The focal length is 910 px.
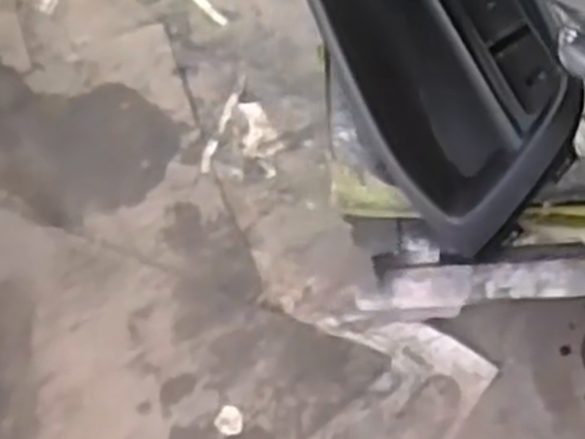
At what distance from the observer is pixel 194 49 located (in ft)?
4.722

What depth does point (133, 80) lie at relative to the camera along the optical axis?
4.779 ft

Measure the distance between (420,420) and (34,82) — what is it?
2.641 feet

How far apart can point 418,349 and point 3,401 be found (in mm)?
622

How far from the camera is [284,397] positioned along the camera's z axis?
1.328 m

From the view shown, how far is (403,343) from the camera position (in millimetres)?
1299

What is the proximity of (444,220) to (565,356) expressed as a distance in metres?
0.788

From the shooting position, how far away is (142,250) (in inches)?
55.74

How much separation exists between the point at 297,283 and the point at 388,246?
658 mm

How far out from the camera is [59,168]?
1.470 metres

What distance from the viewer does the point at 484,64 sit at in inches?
20.73

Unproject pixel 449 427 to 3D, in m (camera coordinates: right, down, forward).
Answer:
(0.225, 0.295, 1.277)

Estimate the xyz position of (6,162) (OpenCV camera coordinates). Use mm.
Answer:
(-441, -91, 1492)

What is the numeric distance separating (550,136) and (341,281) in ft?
2.816

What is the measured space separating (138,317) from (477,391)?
515 mm

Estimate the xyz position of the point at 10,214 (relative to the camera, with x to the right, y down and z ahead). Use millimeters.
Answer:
(-426, -9, 1463)

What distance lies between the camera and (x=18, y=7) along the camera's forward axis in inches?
59.52

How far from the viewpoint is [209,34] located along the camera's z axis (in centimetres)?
144.3
